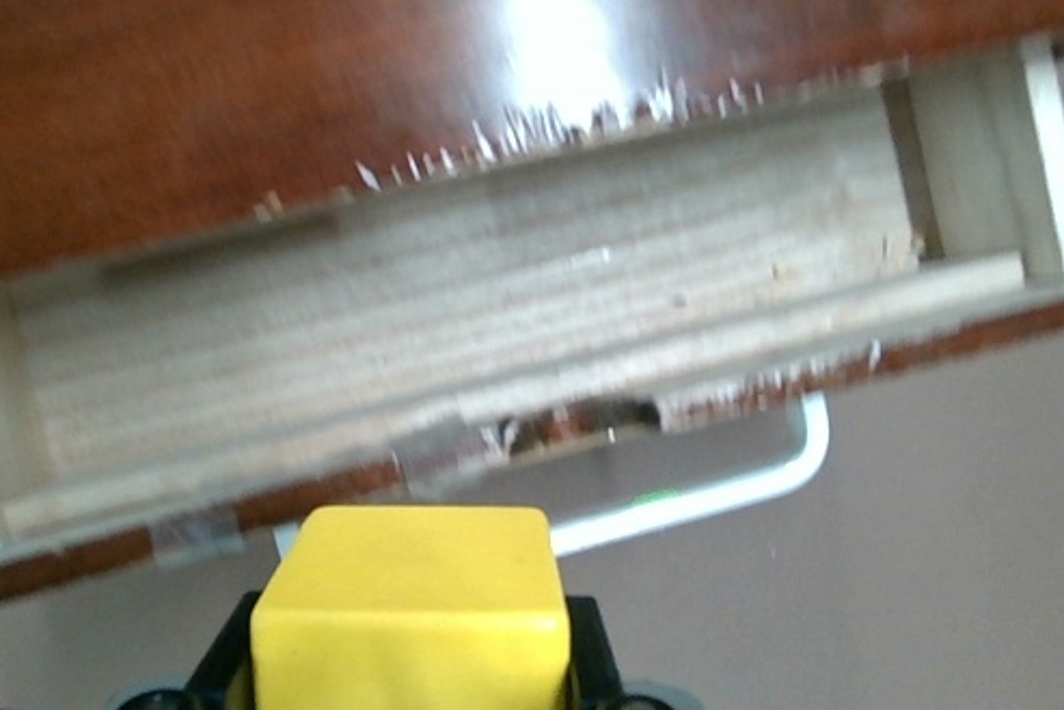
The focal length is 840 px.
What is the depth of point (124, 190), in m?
0.177
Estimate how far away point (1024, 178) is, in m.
0.250
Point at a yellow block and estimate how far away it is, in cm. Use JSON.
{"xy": [411, 624], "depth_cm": 13.0}
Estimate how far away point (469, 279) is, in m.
0.274
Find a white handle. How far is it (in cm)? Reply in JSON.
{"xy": [784, 475], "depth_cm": 27.0}
